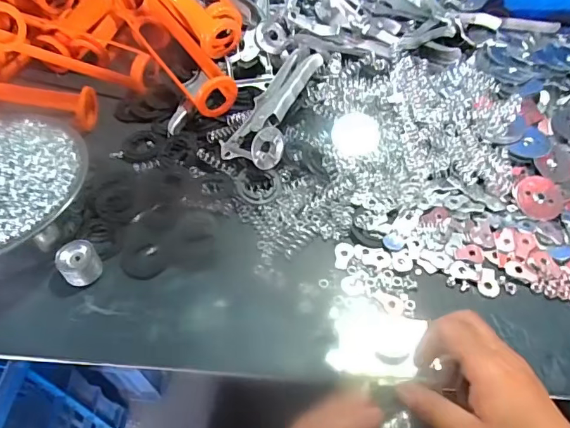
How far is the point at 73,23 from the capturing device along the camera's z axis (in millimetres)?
633

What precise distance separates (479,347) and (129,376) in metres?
0.76

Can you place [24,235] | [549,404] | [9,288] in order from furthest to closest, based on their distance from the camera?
[9,288] → [24,235] → [549,404]

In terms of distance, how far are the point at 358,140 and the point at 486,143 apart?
133 mm

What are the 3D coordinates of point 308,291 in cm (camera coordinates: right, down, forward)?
(2.1, 7.1, 41.8)

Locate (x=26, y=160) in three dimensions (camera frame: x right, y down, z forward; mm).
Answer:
(-240, -50, 422)

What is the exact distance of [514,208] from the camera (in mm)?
457

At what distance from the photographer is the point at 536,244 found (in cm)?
44.0

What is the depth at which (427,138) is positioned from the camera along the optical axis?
0.48 m

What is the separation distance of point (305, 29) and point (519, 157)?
0.28 m

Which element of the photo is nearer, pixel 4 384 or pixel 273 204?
pixel 273 204

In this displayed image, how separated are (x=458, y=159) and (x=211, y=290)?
28.4 cm

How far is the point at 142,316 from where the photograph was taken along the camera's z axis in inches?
16.20

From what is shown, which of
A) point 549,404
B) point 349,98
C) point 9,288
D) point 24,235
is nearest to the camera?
point 549,404

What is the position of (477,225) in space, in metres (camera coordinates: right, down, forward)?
(0.191, 0.012, 0.452)

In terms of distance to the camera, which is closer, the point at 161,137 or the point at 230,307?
the point at 230,307

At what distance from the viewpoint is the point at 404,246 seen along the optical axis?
0.45 meters

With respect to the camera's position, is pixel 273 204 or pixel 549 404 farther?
pixel 273 204

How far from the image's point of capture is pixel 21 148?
0.43 meters

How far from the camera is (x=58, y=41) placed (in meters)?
0.62

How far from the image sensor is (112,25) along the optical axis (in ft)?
2.08

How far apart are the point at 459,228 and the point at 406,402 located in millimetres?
205

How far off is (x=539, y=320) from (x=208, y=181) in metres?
0.35
